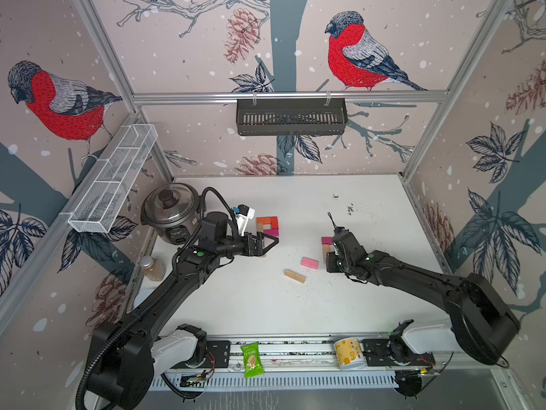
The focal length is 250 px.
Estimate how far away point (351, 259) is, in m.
0.687
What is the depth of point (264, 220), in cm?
105.7
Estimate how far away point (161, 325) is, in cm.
46.3
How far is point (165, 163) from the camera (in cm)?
120.8
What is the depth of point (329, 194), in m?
1.161
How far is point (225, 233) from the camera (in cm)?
65.9
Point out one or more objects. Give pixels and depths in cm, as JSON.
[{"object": "orange block", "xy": [263, 220], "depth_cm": 105.8}, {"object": "magenta block", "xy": [275, 233], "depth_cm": 101.5}, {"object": "slanted wood block", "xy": [289, 274], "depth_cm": 90.7}, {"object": "white wire mesh basket", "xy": [96, 210], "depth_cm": 71.6}, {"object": "glass spice jar", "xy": [152, 269], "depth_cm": 84.4}]
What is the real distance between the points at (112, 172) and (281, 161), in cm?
71.0
